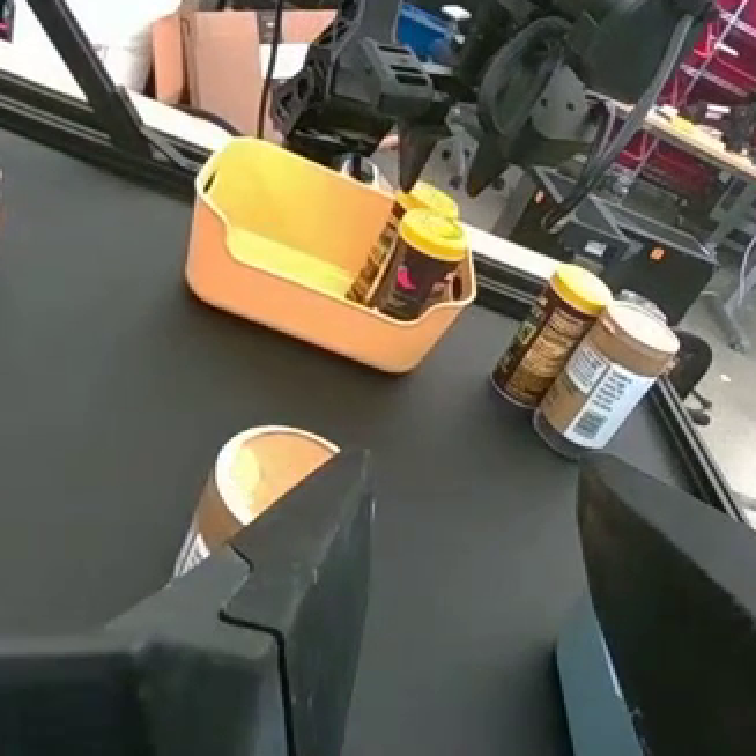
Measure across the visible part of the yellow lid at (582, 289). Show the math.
True span: about 4.2 cm
Edges: (556, 274), (606, 303)
Apparent span = sqrt((606 - 556)^2 + (303 - 274)^2) = 58 px
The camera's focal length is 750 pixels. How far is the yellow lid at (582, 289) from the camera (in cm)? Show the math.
Distance = focal length * true span / apparent span = 750 * 4.2 / 58 = 54.3 cm
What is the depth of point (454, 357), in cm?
61.2
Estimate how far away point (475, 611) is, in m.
0.404
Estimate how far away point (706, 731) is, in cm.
7.1
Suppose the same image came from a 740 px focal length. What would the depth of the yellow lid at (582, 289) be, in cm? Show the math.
Distance = focal length * true span / apparent span = 740 * 4.2 / 58 = 53.6 cm
